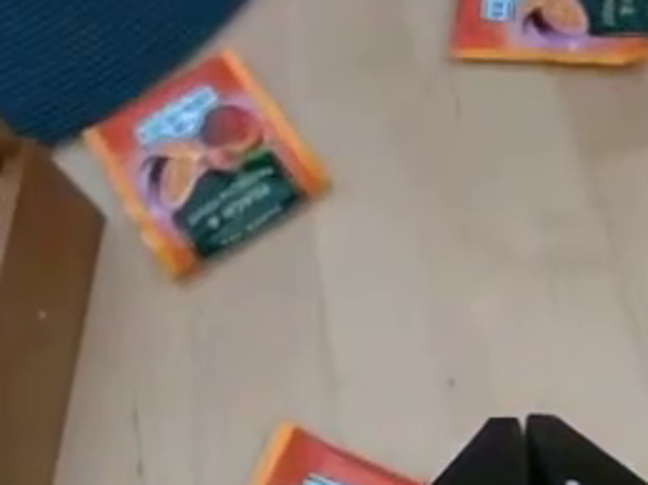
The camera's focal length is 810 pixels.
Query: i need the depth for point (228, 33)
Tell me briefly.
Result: Roughly 33.0 cm from the viewpoint.
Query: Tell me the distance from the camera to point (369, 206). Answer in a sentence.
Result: Point (369, 206) sits about 28.3 cm away.
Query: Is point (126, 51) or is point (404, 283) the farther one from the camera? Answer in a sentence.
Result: Point (126, 51) is further.
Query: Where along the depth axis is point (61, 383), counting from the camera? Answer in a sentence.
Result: It's about 26.8 cm away.
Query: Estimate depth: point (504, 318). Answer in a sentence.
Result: I'd say 25.4 cm.
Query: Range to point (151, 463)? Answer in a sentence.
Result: It's about 25.7 cm away.
